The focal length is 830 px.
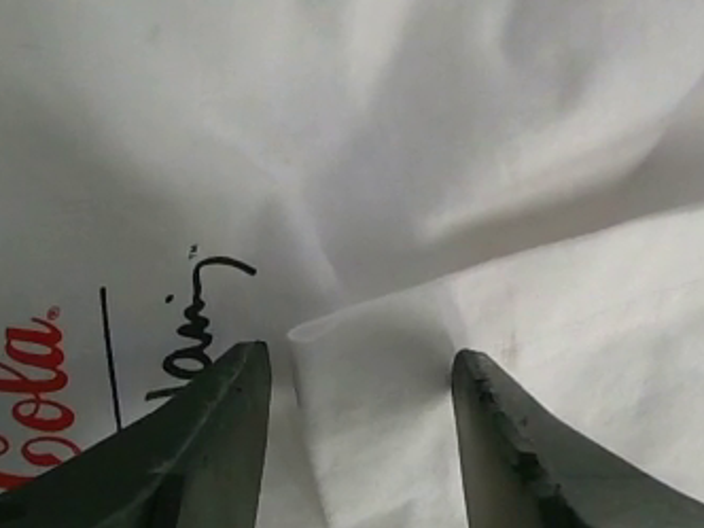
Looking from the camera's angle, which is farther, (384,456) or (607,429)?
(607,429)

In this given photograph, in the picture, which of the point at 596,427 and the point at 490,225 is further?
the point at 596,427

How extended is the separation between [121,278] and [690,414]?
123 mm

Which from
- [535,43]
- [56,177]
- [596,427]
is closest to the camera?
[56,177]

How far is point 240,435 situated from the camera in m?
0.121

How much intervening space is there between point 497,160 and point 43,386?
3.26 inches

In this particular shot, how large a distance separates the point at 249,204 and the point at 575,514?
3.00 inches

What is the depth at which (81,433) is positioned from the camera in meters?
0.132

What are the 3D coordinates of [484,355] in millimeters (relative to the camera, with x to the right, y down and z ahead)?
(23, 16, 141)

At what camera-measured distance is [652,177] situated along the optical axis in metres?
0.163

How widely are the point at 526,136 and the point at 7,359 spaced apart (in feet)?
0.301

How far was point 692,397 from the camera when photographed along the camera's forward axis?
0.177m

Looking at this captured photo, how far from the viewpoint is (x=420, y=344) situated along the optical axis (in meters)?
0.148

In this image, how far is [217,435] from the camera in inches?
4.12

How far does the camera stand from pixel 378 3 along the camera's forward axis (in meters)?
0.133

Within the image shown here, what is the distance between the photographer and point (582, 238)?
0.507 feet

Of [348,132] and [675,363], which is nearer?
[348,132]

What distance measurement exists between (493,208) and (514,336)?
0.025 meters

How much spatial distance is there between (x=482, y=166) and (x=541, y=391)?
0.049m

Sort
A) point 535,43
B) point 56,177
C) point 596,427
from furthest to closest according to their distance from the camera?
point 596,427 > point 535,43 > point 56,177

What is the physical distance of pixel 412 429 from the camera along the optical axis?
15.2 cm

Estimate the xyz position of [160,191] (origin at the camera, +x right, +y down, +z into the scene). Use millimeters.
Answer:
(-29, -11, 127)

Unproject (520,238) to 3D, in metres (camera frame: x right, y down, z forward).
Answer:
(0.031, -0.005, 0.153)
